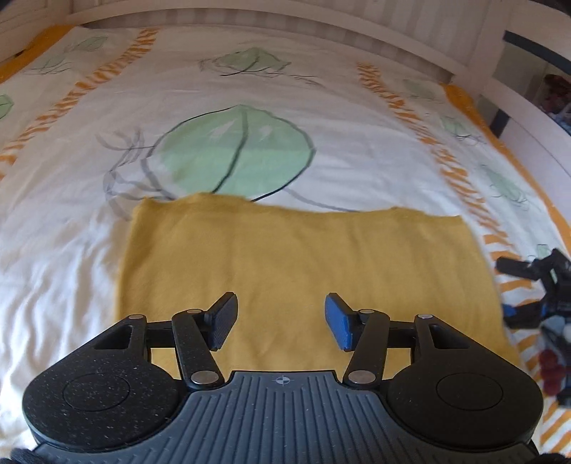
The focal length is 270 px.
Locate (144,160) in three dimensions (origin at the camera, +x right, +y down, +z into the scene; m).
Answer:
(-0.185, -0.105, 0.312)

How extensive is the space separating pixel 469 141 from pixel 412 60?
0.573m

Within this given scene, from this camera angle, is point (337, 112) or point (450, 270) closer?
point (450, 270)

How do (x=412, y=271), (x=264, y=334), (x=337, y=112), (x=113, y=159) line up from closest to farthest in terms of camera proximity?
(x=264, y=334) → (x=412, y=271) → (x=113, y=159) → (x=337, y=112)

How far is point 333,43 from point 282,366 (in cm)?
111.4

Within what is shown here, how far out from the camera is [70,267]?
191mm

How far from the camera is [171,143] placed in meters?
0.348

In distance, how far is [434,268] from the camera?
261 millimetres

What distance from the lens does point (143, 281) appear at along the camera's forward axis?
0.200 meters

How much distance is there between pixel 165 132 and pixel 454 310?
45.6 cm

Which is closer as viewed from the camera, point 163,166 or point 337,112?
point 163,166

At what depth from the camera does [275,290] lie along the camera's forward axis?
8.56 inches

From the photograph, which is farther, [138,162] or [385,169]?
[385,169]

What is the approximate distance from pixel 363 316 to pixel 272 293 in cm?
12.1

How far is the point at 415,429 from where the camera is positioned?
1.56 inches

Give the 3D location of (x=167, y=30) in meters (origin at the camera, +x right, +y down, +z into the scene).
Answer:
(-0.424, -0.771, 0.687)

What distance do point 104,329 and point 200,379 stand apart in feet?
0.560

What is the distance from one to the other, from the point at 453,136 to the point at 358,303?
0.679 meters

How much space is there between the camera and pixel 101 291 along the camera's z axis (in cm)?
19.0

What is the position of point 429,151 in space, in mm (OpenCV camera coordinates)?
(306, -181, 473)

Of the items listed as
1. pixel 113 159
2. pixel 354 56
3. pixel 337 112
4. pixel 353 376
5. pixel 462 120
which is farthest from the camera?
pixel 354 56

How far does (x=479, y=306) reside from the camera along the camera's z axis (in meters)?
0.238

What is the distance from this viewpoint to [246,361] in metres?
0.178
